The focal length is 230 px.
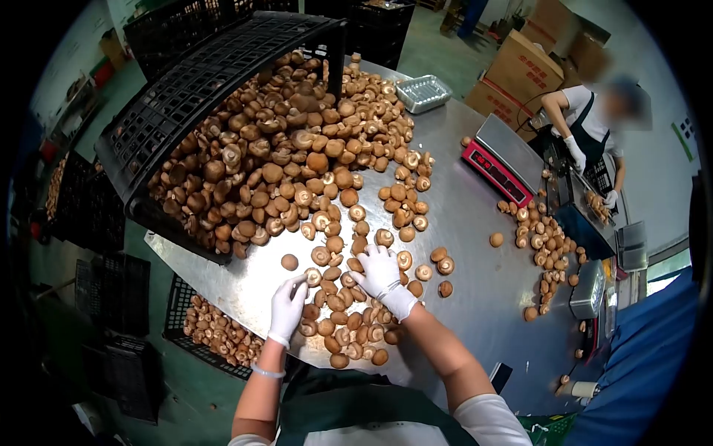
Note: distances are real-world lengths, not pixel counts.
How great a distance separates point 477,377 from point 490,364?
327 millimetres

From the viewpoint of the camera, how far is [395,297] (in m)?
0.428

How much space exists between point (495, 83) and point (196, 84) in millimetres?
2131

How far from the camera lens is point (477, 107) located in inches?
69.17

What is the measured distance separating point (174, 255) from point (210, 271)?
146 mm

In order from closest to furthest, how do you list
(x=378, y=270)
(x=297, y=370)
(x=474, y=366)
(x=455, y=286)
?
(x=474, y=366) < (x=378, y=270) < (x=455, y=286) < (x=297, y=370)

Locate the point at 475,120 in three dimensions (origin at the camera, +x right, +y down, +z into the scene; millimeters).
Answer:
(530, -486, 852)

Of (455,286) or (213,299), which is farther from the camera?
(455,286)

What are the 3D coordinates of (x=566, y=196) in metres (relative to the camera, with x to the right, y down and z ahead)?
(0.832, -0.128, 0.617)

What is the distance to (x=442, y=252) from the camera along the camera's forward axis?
0.557 metres

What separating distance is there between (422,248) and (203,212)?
1.837 ft

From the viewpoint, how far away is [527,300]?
0.581 metres

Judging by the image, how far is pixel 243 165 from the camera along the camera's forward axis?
47.7 cm

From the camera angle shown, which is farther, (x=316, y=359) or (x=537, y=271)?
(x=537, y=271)

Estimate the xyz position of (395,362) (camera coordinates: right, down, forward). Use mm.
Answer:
(94, 331, 489)

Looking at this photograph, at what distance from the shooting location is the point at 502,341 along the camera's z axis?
52.0cm

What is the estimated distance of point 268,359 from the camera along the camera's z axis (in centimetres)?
34.8

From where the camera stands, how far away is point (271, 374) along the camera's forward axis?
34.3 cm

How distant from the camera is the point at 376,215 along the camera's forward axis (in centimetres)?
60.5

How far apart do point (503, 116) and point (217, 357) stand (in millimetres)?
2771

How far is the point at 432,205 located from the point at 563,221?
670mm

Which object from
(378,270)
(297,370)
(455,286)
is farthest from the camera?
(297,370)

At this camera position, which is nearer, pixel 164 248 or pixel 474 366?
pixel 474 366
